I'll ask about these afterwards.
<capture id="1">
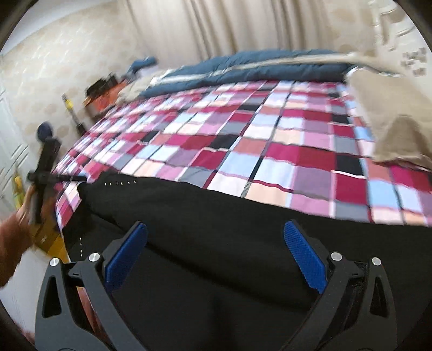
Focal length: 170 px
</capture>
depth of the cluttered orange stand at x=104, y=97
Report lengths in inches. It's roughly 55.6 inches from the lens.
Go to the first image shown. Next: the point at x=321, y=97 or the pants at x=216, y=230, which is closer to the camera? It's the pants at x=216, y=230.
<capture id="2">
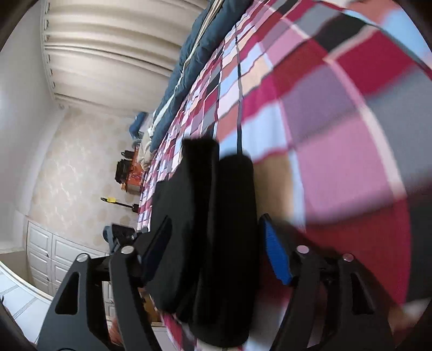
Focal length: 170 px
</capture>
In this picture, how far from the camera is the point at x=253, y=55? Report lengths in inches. The camera is 9.1 inches from the point at x=253, y=55.
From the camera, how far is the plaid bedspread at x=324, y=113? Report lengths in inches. Maybe 3.8 inches.
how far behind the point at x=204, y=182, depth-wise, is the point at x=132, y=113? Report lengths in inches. Depth difference is 73.4 inches.
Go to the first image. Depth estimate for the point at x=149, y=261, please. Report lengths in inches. 7.5 inches or so.
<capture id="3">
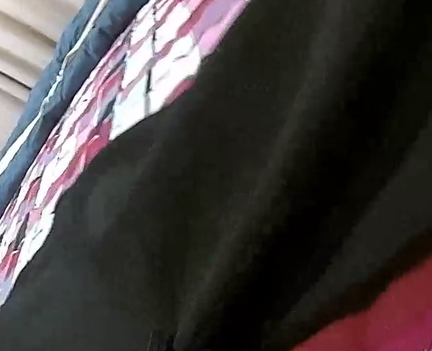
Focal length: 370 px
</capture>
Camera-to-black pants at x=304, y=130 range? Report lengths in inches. 3.8 inches.
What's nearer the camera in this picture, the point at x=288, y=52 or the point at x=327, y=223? It looks like the point at x=327, y=223 is nearer.
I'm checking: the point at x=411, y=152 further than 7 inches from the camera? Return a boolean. false
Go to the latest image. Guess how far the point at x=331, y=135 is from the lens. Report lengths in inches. It's 3.7 inches away.
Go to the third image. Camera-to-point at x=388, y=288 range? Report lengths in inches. 3.3 inches, roughly.
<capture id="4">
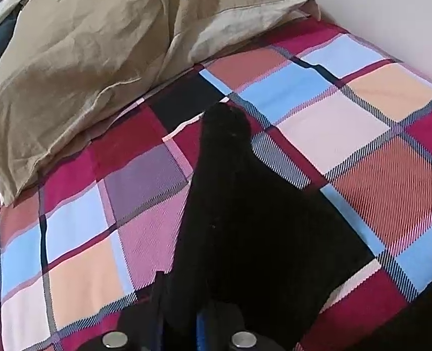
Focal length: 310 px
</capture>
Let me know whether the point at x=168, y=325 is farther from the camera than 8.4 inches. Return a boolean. false
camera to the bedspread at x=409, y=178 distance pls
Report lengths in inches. About 6.5 inches.
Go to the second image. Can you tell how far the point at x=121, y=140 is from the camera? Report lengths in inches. It's 83.6 inches away.
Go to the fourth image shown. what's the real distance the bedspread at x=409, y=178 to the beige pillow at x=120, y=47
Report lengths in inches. Looks like 9.9 inches.
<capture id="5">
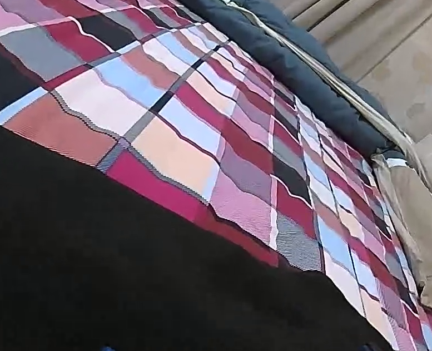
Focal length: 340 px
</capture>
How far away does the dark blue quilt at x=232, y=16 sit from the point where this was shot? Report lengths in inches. 29.0 inches or so.
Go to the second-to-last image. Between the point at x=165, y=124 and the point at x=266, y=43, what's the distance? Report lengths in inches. approx 5.1 inches
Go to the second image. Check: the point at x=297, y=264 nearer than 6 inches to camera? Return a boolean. true
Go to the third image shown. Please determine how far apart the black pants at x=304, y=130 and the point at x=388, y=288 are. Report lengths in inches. It comes to 1.8 inches.
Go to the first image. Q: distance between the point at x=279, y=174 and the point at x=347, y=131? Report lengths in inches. They're about 8.9 inches apart.
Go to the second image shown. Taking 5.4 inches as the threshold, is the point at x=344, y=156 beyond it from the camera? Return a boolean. false
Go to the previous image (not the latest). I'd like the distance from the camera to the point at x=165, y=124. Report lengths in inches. It's about 10.6 inches away.
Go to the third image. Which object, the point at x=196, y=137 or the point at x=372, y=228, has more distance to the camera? The point at x=196, y=137 is further.
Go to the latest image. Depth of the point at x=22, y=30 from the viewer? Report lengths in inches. 8.9 inches or so.
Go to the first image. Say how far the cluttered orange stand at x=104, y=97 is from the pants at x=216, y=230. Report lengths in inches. Roughly 78.5 inches in a straight line.
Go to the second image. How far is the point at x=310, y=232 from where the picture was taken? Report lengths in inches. I'd say 3.4 inches.
